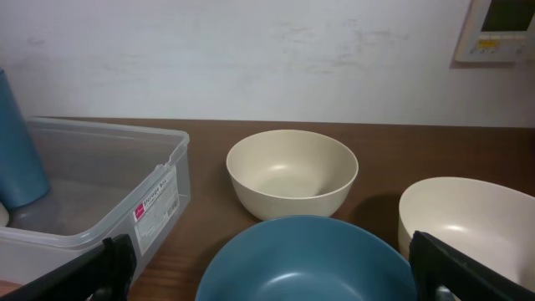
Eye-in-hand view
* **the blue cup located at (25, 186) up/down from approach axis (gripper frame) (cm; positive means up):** -12.5
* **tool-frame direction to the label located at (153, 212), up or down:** down
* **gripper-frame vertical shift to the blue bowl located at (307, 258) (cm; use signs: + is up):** -13.5
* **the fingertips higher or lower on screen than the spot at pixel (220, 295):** higher
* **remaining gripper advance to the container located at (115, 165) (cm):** 26.2
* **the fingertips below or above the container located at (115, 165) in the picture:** below
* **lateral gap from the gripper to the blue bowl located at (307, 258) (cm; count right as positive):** +4.0
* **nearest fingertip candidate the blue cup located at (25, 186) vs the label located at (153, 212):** label
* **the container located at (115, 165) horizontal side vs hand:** left
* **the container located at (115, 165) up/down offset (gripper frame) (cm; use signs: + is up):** -10.7
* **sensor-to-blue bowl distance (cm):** 26.4
